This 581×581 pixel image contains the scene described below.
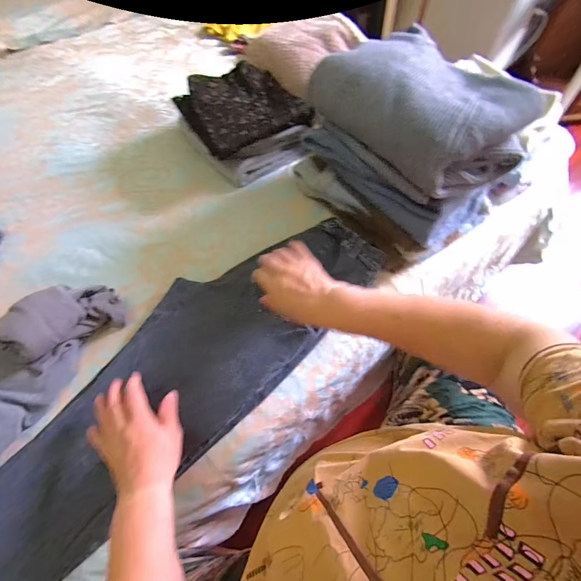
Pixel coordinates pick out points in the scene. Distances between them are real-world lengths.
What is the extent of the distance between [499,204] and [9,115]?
1.34 m

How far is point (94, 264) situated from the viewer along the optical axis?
0.69 metres

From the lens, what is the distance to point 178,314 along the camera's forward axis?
0.60m

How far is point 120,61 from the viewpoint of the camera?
1.10 metres

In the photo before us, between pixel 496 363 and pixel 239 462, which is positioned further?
pixel 239 462

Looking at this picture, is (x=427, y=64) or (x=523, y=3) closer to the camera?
(x=427, y=64)

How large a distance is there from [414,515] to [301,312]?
0.849 feet

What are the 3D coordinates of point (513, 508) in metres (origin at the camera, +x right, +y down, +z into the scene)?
(0.128, 0.126, 0.192)

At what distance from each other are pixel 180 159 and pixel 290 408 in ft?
2.12

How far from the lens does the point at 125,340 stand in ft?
2.00

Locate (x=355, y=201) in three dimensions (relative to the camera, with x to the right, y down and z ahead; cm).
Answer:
(12.8, -17.6, 65.9)

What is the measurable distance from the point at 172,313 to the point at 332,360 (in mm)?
299

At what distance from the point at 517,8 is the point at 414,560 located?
240.2 centimetres

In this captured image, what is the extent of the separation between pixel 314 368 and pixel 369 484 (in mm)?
282

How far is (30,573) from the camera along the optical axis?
0.45 meters

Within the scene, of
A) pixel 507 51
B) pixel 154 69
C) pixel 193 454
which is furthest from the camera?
pixel 507 51

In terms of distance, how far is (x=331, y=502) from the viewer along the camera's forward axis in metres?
0.29

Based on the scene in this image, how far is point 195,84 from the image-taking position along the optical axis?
0.76 metres

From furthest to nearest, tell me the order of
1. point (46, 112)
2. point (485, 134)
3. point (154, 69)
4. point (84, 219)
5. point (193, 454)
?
1. point (154, 69)
2. point (46, 112)
3. point (84, 219)
4. point (193, 454)
5. point (485, 134)

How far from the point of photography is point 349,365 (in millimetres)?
606

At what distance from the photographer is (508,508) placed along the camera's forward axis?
0.20 metres

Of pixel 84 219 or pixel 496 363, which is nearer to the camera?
pixel 496 363

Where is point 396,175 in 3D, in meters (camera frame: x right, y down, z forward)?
(0.177, -0.192, 0.558)
